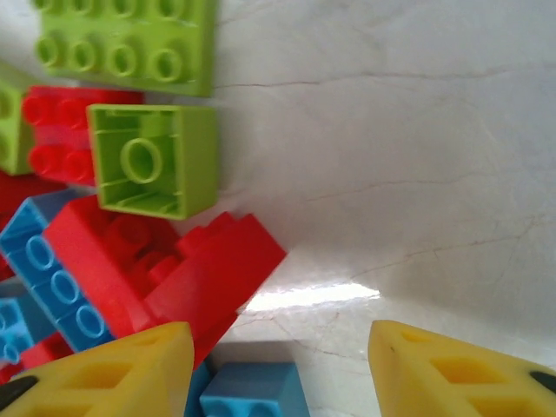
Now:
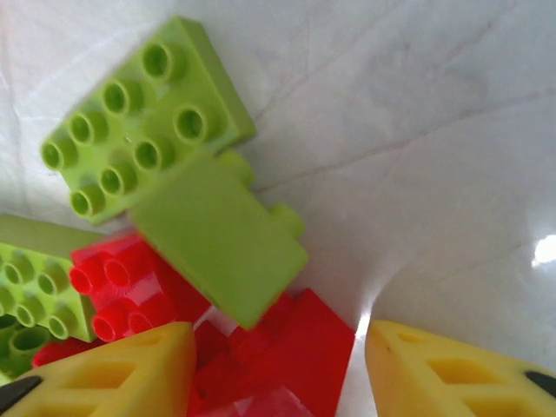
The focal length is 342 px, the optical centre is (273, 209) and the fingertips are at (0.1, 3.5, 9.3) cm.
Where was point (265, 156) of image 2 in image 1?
[218, 61]
